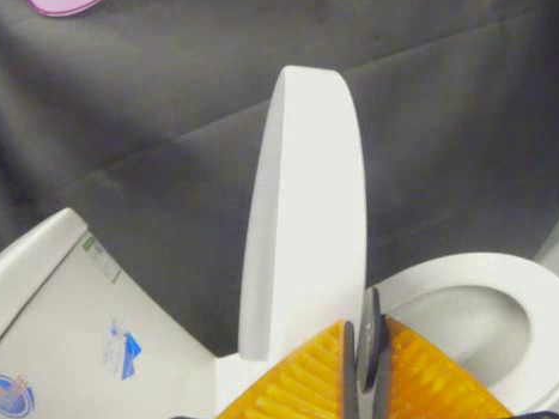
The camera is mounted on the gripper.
1. Looking at this photo, what's the depth of the seat near (545, 316)?
Around 32.9 cm
2. How much is the distance from the point at (520, 260) to the seat near (545, 316)?
Around 9.5 cm
3. Figure out whether the point at (153, 244) or the point at (56, 121) is nearer the camera.
The point at (56, 121)
4. How far away does the point at (534, 99) sit from the point where this was shot?
Around 68.9 cm
